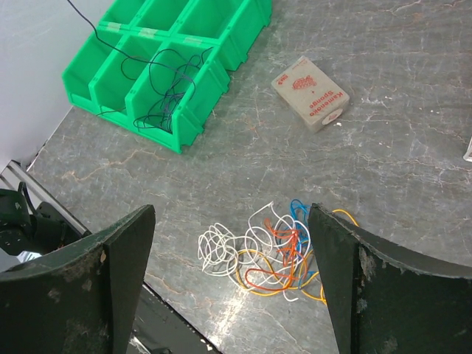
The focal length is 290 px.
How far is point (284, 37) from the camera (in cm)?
52.2
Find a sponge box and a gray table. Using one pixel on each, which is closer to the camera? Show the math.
Sponge box: at (310, 94), depth ≈ 42.4 cm
Gray table: at (413, 147), depth ≈ 36.9 cm
Compare the depths: 36.9 < 42.4
Closer: gray table
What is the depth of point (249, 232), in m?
0.410
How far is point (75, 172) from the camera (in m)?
0.599
